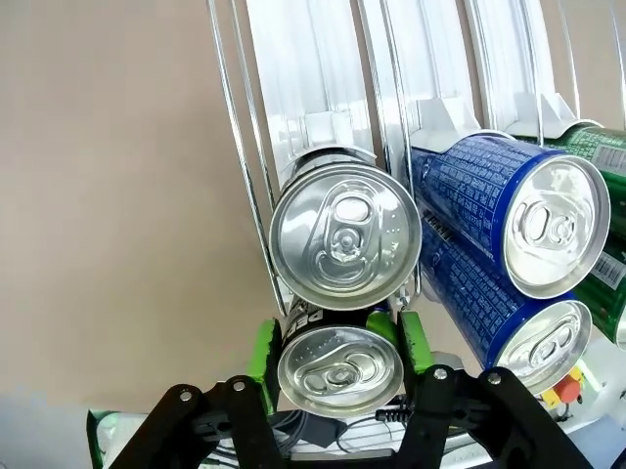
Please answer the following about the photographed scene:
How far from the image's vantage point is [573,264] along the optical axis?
0.352 ft

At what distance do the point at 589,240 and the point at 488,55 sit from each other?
0.17 meters

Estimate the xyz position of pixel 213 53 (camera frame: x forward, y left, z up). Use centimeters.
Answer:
(20.2, 7.0, 13.1)

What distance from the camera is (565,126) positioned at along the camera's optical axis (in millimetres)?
158

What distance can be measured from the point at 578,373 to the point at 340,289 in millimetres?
518

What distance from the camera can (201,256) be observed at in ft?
0.84

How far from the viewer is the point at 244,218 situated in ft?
0.81

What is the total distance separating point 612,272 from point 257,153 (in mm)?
222

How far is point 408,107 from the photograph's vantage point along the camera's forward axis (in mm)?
214

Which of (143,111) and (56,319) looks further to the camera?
(56,319)

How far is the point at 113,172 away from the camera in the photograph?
22.8 centimetres

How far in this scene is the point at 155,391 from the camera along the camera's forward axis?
307 mm

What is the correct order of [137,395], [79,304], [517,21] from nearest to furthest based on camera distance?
[517,21]
[79,304]
[137,395]

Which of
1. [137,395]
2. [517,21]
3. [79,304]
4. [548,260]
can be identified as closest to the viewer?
[548,260]

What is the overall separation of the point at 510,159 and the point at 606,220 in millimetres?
46

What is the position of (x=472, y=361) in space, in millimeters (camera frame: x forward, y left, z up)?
(304, -146, -104)

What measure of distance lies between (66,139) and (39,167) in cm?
3.9

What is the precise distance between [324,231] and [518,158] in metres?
0.07

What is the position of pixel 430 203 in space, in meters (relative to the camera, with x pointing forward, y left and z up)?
(0.185, -0.061, 0.026)

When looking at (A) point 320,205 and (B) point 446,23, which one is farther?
(B) point 446,23

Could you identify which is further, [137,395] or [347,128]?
[137,395]

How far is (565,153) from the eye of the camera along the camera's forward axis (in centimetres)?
9.5

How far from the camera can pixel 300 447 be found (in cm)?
54.1
